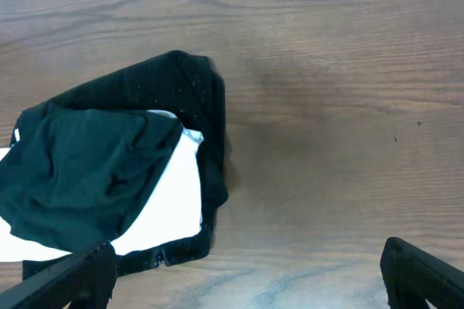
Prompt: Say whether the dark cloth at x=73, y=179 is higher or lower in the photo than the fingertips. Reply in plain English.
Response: The dark cloth at x=73, y=179 is higher in the photo.

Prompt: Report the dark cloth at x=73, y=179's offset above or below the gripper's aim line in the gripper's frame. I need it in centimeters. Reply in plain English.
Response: The gripper's vertical error to the dark cloth at x=73, y=179, expressed in its own frame, is 5.3 cm down.

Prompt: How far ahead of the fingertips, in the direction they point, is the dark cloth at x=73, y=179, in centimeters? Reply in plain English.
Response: The approach depth from the fingertips to the dark cloth at x=73, y=179 is about 13.4 cm.

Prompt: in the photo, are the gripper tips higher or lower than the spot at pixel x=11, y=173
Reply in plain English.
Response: The gripper tips are lower in the photo.

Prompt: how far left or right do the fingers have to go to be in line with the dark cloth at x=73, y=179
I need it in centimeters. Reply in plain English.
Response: Measured sideways from the fingers, the position of the dark cloth at x=73, y=179 is 14.6 cm left.

